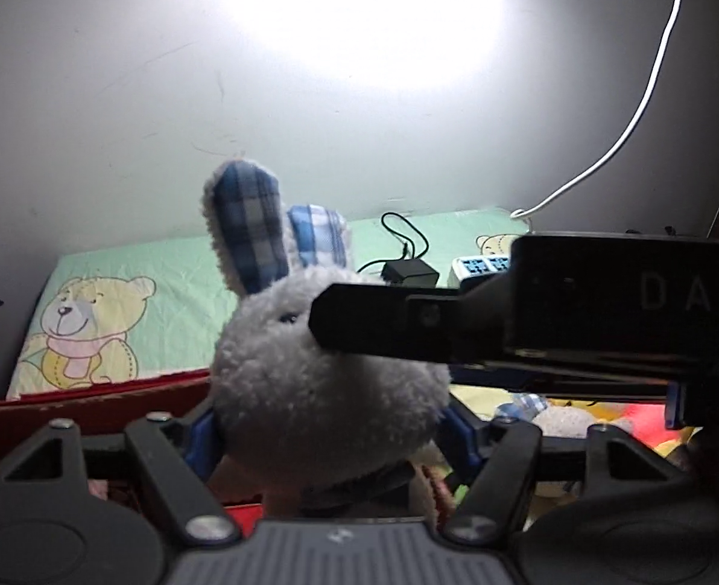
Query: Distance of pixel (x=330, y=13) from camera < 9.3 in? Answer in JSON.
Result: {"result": false}
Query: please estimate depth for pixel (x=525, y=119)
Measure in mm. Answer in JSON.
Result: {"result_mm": 689}
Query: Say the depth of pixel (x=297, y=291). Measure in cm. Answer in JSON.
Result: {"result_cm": 12.3}
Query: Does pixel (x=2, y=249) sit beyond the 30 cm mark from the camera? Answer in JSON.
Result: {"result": true}
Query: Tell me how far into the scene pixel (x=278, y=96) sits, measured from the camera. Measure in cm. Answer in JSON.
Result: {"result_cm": 54.7}
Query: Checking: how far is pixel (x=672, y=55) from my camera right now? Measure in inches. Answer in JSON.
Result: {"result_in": 27.3}
